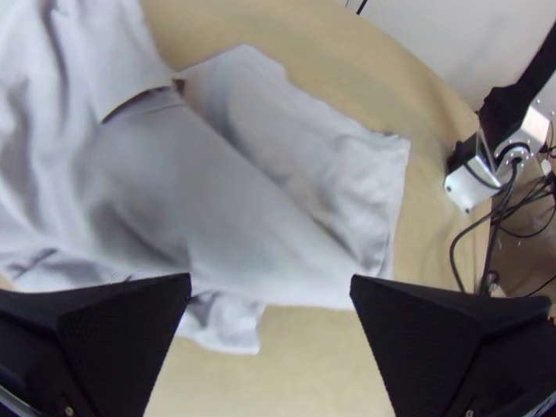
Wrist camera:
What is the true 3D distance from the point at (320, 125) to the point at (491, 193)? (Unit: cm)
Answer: about 22.7 cm
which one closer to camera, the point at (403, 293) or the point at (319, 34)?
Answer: the point at (403, 293)
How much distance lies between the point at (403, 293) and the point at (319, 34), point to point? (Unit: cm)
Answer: about 39.8 cm
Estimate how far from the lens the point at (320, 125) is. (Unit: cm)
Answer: about 25.8 cm
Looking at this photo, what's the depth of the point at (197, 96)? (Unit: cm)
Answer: about 22.8 cm
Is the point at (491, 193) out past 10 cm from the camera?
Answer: yes
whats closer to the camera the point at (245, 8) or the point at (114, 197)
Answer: the point at (114, 197)
